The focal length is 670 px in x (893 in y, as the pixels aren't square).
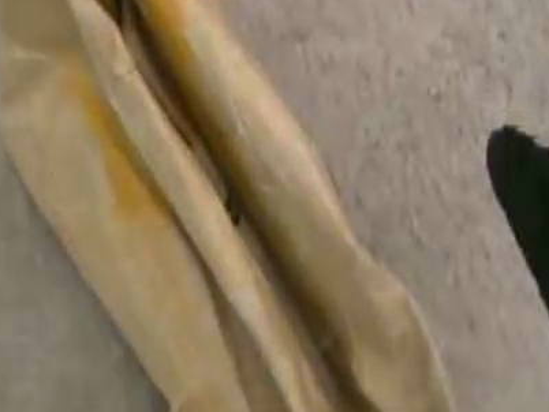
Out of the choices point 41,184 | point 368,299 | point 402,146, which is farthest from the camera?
point 402,146

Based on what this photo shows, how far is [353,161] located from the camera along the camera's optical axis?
22.2 centimetres

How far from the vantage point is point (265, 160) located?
158 millimetres

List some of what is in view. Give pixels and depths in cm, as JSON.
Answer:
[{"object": "crumpled brown paper bag", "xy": [221, 261], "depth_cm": 15.9}]

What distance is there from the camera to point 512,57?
0.245 m

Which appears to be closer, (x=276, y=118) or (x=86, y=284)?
(x=276, y=118)

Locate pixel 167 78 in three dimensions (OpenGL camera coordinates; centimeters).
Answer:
(-2.7, 2.4, -16.4)

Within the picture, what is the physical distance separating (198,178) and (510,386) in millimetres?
111

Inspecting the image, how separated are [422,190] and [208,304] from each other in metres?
0.088

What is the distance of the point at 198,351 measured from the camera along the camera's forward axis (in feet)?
0.558

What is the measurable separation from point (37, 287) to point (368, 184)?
0.349ft

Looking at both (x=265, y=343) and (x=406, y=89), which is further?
(x=406, y=89)

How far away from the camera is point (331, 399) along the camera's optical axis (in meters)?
0.160

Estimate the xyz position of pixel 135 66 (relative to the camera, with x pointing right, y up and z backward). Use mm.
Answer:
(-35, 26, -162)

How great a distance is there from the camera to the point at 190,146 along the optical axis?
0.533 ft

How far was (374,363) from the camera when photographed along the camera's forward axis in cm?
15.7

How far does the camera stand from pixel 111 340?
191 millimetres

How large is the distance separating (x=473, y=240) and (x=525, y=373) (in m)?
0.033
